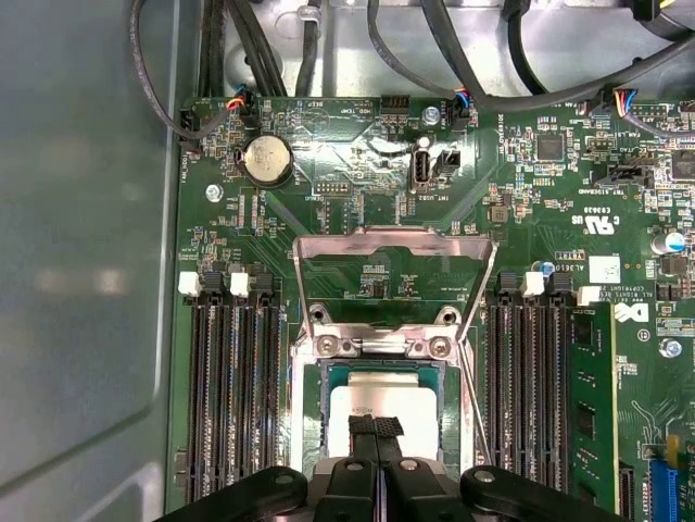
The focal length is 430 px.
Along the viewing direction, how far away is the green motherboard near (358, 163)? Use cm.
19 cm
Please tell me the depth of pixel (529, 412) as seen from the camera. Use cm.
18 cm
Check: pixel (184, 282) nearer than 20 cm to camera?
Yes
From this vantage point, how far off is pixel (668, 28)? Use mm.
172 mm
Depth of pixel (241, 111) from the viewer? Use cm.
18 cm
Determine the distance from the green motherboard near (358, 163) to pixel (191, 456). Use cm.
14 cm
